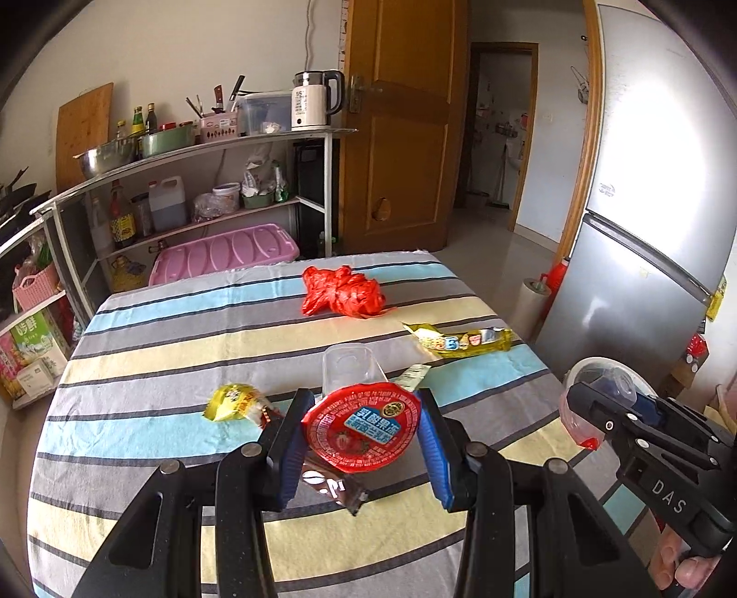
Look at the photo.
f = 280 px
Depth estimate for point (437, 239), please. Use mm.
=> 1659 mm
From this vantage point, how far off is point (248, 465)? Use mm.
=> 66 mm
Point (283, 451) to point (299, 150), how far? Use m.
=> 1.408 m
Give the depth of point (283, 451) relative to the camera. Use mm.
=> 74 mm
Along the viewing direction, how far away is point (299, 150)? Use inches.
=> 45.2 in
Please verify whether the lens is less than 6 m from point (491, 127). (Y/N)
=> Y
